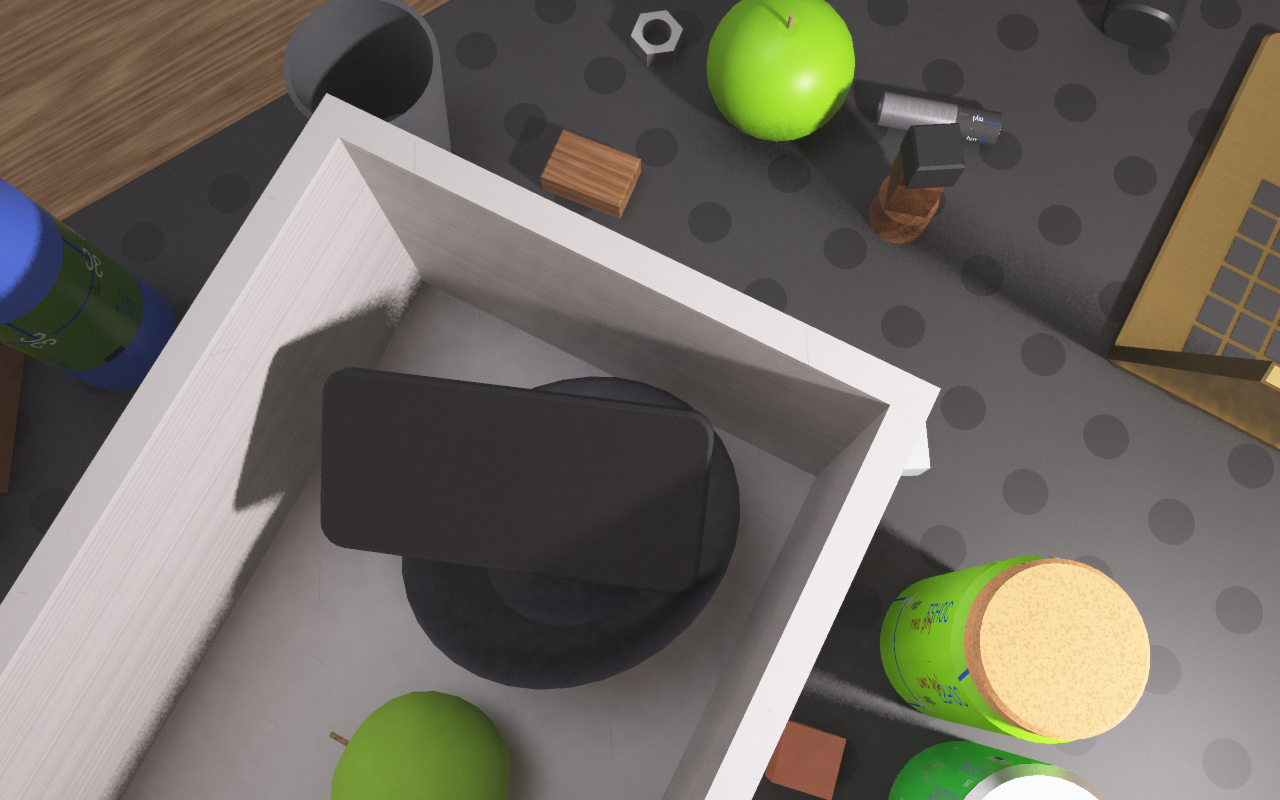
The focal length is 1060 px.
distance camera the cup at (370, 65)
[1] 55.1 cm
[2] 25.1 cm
1
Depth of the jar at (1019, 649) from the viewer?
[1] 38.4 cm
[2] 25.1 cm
1
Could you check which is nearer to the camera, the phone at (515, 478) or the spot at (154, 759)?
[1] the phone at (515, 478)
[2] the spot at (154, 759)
1
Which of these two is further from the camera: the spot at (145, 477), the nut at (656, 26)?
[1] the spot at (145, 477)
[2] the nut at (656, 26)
2
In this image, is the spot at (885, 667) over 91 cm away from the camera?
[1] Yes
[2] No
2
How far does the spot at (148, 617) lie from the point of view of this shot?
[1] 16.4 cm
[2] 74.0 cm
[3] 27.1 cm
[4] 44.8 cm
4
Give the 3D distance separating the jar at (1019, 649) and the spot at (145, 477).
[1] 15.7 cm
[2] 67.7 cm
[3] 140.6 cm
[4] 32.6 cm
4
